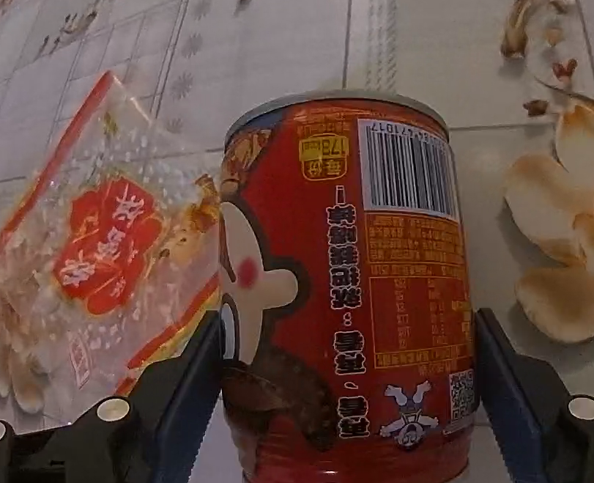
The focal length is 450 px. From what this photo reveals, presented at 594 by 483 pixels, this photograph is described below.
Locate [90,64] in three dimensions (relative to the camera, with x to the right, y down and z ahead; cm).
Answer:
(-12.9, -10.3, 24.0)

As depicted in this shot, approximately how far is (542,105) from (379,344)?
0.106 meters

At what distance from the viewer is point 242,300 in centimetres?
10.1

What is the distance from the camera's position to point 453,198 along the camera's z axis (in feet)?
0.352

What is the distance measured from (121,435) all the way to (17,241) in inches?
7.14

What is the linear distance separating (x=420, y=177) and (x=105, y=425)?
0.085 meters

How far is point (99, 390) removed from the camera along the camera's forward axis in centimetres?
16.8

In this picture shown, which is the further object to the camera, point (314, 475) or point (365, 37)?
point (365, 37)

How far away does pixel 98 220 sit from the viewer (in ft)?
0.612

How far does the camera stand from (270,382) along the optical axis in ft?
0.308

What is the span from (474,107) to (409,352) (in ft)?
0.320

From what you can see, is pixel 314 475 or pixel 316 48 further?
pixel 316 48

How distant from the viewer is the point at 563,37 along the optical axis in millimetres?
135

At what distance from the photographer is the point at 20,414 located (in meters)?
0.211

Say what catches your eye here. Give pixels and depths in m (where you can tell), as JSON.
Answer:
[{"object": "can", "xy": [349, 307], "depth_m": 0.091}, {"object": "crumpled clear wrapper", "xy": [99, 256]}]

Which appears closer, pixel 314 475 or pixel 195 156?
pixel 314 475

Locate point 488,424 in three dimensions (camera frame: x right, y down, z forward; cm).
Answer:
(5.8, 5.9, 12.5)

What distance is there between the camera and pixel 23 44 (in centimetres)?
29.5
